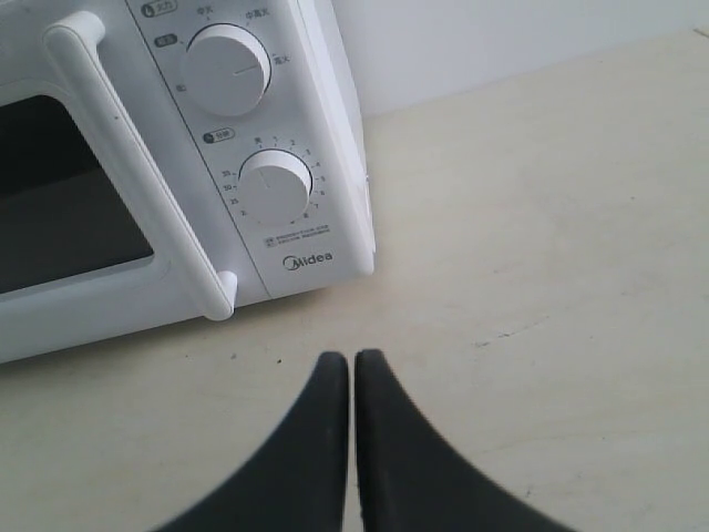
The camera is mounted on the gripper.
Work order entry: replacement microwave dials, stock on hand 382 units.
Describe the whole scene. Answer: A white Midea microwave with two round dials stands at the left on a pale, marked surface, with a plain light wall behind it. The rest of the surface is mostly bare. The dark jaws of a gripper reach in from the bottom of the view.
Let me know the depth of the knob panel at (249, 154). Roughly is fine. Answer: about 13 inches
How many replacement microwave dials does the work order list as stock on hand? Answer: The work order lists 382 units on hand.
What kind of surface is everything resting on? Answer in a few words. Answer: A pale, light-wood-toned tabletop
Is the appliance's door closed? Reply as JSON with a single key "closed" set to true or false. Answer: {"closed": true}
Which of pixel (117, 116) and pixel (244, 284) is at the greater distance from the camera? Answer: pixel (244, 284)
